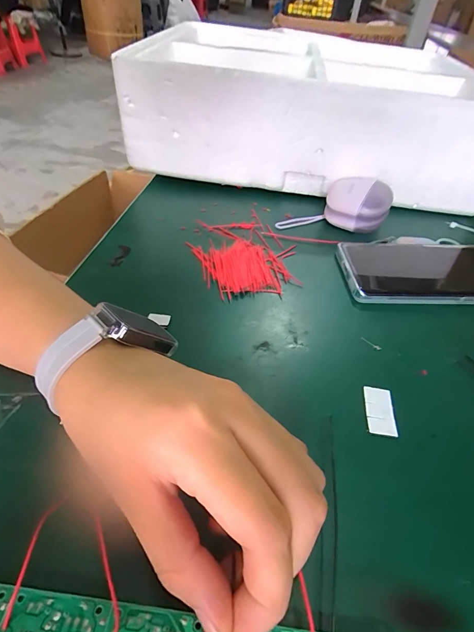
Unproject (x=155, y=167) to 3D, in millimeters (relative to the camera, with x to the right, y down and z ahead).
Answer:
(-87, -159, 372)

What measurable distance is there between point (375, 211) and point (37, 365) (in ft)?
0.983

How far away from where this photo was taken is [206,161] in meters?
0.367

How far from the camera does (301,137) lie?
32.9 centimetres

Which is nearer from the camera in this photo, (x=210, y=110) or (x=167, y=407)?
(x=167, y=407)

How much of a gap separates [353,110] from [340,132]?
20 millimetres

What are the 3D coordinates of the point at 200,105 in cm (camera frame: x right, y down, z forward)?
(-3.5, -19.8, 32.9)

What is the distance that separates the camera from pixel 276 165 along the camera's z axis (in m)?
0.359

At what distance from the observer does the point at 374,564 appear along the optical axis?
14.4 cm

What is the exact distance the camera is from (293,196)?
1.236ft

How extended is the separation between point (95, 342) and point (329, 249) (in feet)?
0.744

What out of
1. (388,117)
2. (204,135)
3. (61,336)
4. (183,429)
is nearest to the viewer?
(183,429)

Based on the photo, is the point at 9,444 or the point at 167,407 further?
the point at 9,444

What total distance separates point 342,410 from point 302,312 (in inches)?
3.02

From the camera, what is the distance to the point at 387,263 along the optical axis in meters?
0.338

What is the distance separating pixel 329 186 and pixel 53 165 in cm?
209.9

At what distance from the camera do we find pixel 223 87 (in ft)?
1.029

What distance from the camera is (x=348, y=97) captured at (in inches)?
11.85

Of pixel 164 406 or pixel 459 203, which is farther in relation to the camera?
pixel 459 203

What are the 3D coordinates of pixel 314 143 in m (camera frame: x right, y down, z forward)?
(0.074, -0.164, 0.332)

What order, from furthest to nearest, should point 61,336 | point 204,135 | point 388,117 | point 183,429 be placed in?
point 204,135, point 388,117, point 61,336, point 183,429

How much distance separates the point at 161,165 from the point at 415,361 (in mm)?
311

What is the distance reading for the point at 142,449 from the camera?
0.362ft
